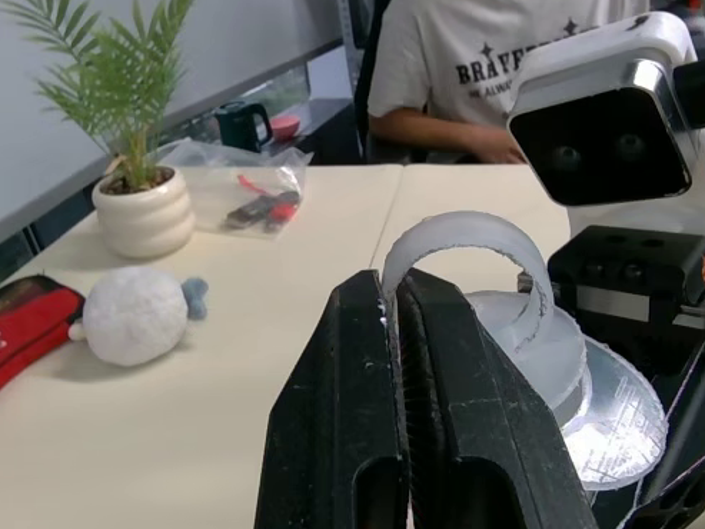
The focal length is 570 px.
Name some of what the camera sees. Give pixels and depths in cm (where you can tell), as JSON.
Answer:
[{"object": "plunger ring", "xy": [466, 260]}, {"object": "seated person", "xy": [506, 30], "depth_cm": 99.9}]

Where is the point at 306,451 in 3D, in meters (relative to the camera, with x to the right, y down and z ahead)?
(-0.005, 0.021, 0.064)

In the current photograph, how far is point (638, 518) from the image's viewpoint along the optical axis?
0.112 meters

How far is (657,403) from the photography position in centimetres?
10.9

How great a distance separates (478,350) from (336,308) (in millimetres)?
21

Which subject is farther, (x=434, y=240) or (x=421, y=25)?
(x=421, y=25)

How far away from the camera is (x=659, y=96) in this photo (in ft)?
0.460

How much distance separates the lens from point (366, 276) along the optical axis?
0.091 meters

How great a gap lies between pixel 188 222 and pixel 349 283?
54.4cm

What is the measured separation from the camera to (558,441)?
0.066 m

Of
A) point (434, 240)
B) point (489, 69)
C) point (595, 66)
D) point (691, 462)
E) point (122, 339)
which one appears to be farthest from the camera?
point (489, 69)

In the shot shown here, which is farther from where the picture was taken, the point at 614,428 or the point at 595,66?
the point at 595,66

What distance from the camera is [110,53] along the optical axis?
0.508m

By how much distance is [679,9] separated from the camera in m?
1.356

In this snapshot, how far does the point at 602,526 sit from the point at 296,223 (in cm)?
53.8

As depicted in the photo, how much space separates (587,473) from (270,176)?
597 mm

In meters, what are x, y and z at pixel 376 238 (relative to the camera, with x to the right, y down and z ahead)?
(0.024, -0.027, 0.582)

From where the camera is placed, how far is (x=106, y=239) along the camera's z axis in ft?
1.914
